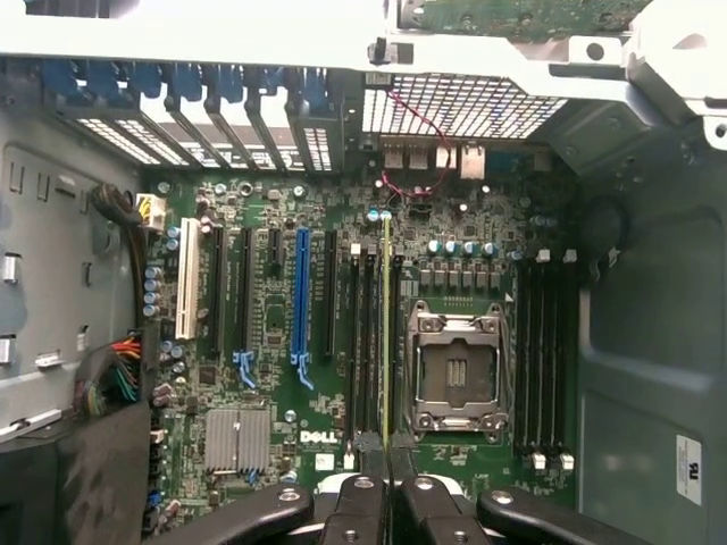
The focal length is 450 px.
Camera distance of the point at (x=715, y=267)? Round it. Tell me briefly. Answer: Maybe 22 cm.
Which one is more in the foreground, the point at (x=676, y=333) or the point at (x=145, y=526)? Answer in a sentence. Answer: That's the point at (x=676, y=333).
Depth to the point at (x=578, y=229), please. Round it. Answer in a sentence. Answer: It's roughly 34 cm from the lens.
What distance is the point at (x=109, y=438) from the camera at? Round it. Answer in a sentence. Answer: It's roughly 25 cm from the lens.
